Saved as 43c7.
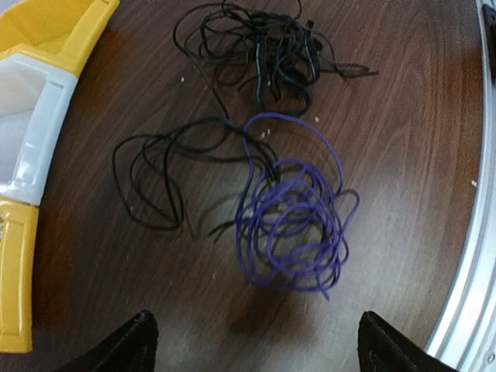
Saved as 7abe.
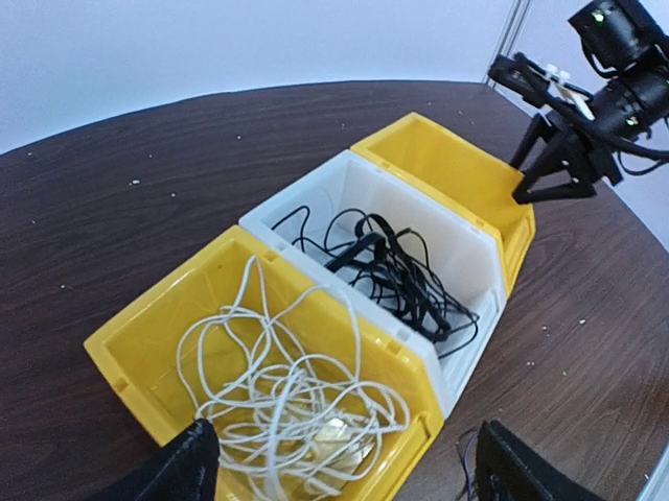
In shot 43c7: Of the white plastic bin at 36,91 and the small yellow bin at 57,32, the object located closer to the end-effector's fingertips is the white plastic bin.
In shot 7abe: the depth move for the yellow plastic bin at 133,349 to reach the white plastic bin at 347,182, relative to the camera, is farther
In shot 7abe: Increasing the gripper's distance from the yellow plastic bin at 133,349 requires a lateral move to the right.
